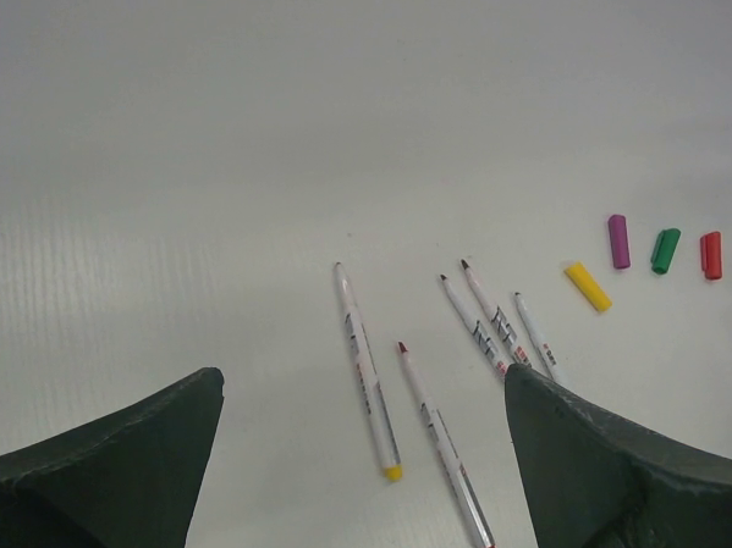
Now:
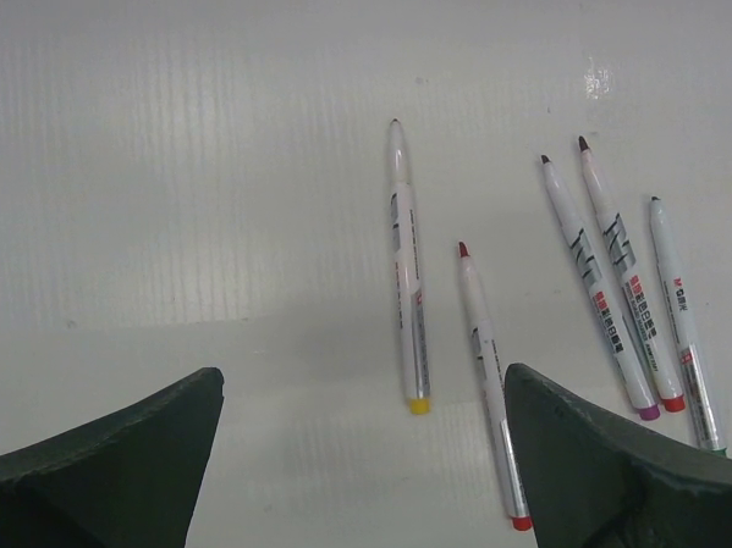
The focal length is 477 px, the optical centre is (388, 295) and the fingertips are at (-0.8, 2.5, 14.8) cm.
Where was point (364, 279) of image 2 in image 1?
[333, 379]
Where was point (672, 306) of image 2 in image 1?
[547, 363]
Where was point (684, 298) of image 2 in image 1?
[552, 356]
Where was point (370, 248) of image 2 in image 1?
[335, 356]
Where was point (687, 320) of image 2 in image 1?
[558, 371]
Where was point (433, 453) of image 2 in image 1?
[410, 510]
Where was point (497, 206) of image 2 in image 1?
[419, 314]
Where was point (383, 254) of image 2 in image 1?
[345, 359]
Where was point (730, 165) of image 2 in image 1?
[554, 267]
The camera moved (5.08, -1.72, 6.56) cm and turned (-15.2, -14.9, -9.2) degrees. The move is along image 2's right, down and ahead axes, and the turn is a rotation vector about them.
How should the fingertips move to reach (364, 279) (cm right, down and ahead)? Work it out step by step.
Same point in image 1: (333, 379)
Lens distortion: small
With the camera's turn undone = (333, 379) rotated by (15.2, 14.9, 9.2) degrees = (455, 252)
Disparity in x = 455 − 364 = 91 px
Pixels from centre = 455 − 388 = 67 px
Depth = (focal length × move right − pixels from centre × move ahead) / disparity = (477 × 5.08 − 67 × 6.56) / 91 = (2423.16 − 439.52) / 91 = 1983.64 / 91 = 21.8 cm
Right of the camera = (x − centre x) × depth / focal length = (364 − 388) × 21.8 / 477 = -1.1 cm
Down from the camera = (y − centre y) × depth / focal length = (279 − 295) × 21.8 / 477 = -0.7 cm
From the fingertips = (right, down, depth) − fingertips = (-1.1, -0.7, 21.8) − (-0.8, 2.5, 14.8) = (-0.3, -3.2, 7.0) cm
If I closed now, would that point be between the fingertips? no
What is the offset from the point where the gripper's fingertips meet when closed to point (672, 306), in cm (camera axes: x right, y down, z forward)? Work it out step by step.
Same point in image 1: (547, 363)
Lens distortion: small
With the camera's turn undone = (547, 363) rotated by (15.2, 14.9, 9.2) degrees = (694, 275)
Disparity in y = 275 − 306 = -31 px
Pixels from centre = 275 − 295 = -20 px
Depth = (focal length × move down − pixels from centre × move ahead) / disparity = (477 × (-1.72) − (-20) × 6.56) / (-31) = (-820.44 − (-131.2)) / (-31) = -689.24 / (-31) = 22.2 cm
Right of the camera ≈ 13.4 cm
Down from the camera ≈ 0.5 cm
From the fingertips = (right, down, depth) − fingertips = (13.4, 0.5, 22.2) − (-0.8, 2.5, 14.8) = (14.2, -2.0, 7.4) cm
If I closed now, would that point be between the fingertips? no
